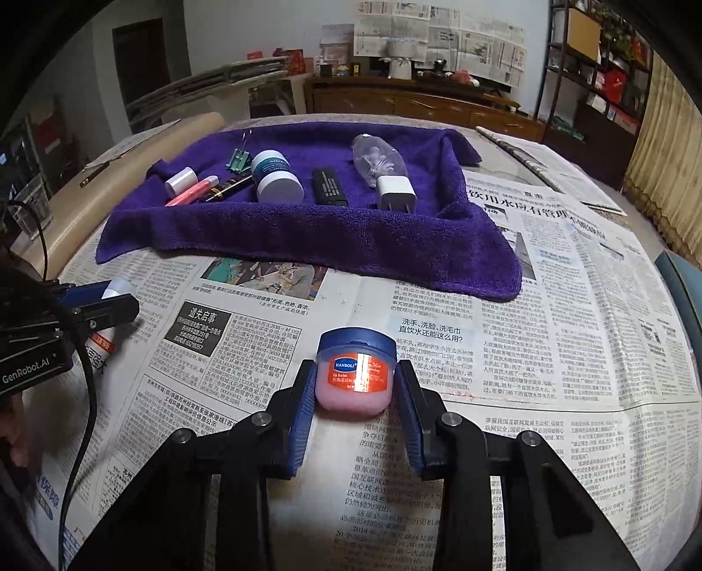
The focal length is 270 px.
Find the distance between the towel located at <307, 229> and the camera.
Roughly 15.9cm.
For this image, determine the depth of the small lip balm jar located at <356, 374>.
10.8cm from the camera.
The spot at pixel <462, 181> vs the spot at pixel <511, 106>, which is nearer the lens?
The spot at pixel <462, 181>, it seems.
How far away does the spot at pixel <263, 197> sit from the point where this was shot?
The spot at pixel <263, 197> sits about 18.3cm away.
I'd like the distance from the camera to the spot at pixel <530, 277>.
The camera is 16.9cm from the spot at pixel <530, 277>.
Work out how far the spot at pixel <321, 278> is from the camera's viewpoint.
16.8cm, roughly.
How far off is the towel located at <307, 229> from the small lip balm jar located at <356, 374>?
Roughly 9.4cm.
